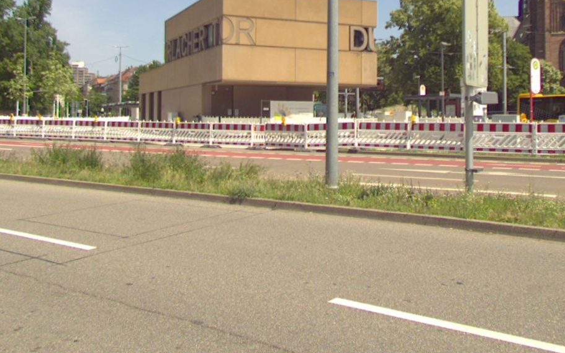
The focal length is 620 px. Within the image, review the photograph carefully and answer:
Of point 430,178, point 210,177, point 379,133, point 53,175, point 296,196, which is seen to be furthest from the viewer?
point 379,133

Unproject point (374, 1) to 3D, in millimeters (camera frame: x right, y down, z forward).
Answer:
(5119, -9459, 33729)

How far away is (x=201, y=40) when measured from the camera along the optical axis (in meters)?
33.7

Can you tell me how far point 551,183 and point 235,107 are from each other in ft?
77.2

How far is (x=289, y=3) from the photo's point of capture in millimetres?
31735

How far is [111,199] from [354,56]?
82.4ft

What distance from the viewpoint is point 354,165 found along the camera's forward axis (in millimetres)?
18155

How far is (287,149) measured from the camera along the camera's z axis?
2448 centimetres

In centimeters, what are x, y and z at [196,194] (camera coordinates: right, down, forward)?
(-137, 27, 994)

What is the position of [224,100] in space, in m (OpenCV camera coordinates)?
(-3.27, -4.13, 34.55)

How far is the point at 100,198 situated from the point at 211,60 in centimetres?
2239

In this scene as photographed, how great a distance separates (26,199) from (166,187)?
7.51 feet

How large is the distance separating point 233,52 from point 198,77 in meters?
4.45

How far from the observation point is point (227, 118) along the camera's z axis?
3476 centimetres

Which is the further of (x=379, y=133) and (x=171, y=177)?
(x=379, y=133)

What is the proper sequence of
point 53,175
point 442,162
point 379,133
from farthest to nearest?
point 379,133, point 442,162, point 53,175

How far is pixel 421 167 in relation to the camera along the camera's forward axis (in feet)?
55.7

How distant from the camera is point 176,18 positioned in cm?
3863

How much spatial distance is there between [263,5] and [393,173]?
18269mm

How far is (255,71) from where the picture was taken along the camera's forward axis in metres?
31.3

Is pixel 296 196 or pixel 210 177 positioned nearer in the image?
pixel 296 196

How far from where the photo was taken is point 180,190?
10.2 metres

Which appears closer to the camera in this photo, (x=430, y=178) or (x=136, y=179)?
(x=136, y=179)
